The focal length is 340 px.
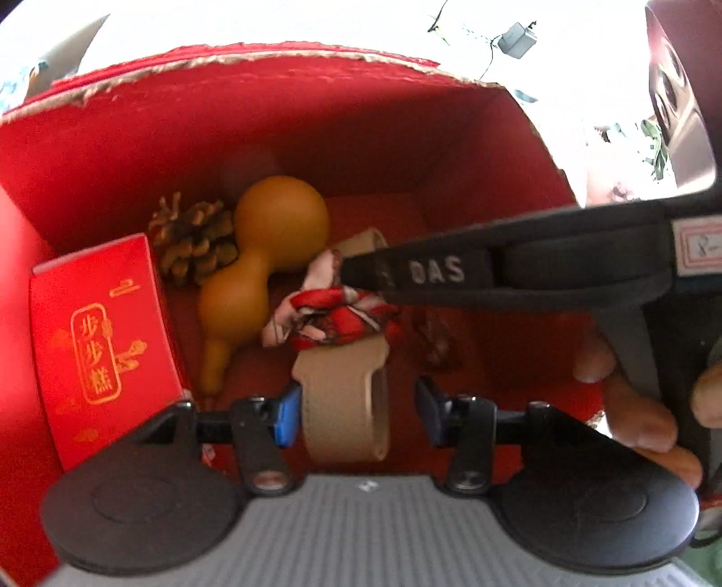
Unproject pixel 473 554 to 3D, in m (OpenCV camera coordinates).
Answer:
(0.016, 0.040, 0.040)

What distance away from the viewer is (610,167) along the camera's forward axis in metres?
0.225

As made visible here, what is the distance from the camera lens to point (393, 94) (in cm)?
15.8

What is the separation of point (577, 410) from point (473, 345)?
115 mm

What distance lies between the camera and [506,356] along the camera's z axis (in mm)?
235

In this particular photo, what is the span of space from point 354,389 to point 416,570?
0.332 feet

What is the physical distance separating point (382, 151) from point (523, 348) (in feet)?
0.549

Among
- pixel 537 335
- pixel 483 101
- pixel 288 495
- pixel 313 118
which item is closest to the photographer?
pixel 288 495

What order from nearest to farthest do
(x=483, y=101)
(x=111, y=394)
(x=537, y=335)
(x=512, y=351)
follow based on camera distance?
(x=111, y=394)
(x=483, y=101)
(x=537, y=335)
(x=512, y=351)

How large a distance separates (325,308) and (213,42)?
34.4 centimetres

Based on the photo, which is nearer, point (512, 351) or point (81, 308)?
point (81, 308)

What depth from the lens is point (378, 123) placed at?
7.08 inches

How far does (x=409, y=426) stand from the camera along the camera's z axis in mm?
218

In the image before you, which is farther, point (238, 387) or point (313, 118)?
point (238, 387)

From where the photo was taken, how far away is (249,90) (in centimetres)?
12.2

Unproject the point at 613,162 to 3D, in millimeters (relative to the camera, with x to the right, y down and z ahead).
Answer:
(216, -123, 224)

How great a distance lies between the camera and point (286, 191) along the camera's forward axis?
0.568ft

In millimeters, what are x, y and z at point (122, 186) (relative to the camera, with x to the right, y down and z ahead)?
(-136, -62, 139)

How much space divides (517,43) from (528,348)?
538mm

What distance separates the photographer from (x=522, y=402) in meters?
0.211

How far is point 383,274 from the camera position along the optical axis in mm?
107

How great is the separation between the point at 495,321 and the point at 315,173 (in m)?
0.166
